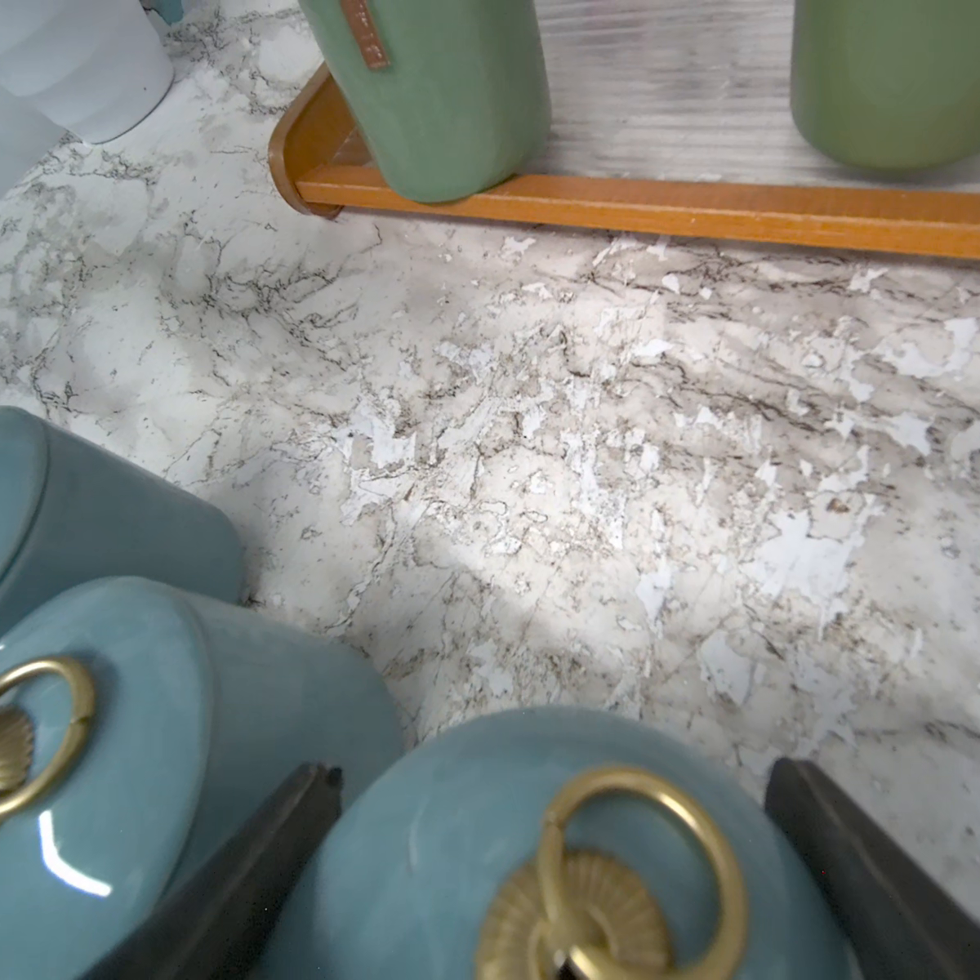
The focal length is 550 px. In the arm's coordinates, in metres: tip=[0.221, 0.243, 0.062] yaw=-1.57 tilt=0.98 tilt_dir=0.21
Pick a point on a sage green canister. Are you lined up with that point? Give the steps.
Sage green canister: pixel (920, 79)
Where the gripper would land if it went straight down: (605, 798)
Gap right in the picture ≈ 0.101 m
Gap up in the picture ≈ 0.156 m
Picture right, in the arm's axes = (cos(yaw), sin(yaw)) = (cos(-1.57), sin(-1.57)) = (0.001, -1.000)
Picture up, in the arm's axes = (-sin(yaw), cos(yaw)) = (1.000, 0.001)
Move = gap right × picture right + gap up × picture up = 0.101 × (0.001, -1.000) + 0.156 × (1.000, 0.001) = (0.156, -0.101) m
New position = tip + move = (0.221, 0.243) + (0.156, -0.101) = (0.377, 0.142) m
Length of the move = √(0.156² + (-0.101)²) = 0.186 m
Lined up (within 0.02 m)? 0.186 ≥ 0.02, so no
